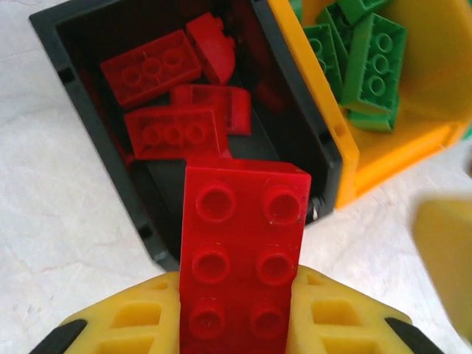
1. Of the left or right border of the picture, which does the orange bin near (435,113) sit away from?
Left
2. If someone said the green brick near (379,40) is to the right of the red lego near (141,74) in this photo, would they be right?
Yes
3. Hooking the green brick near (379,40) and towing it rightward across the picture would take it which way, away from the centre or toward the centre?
Away from the centre
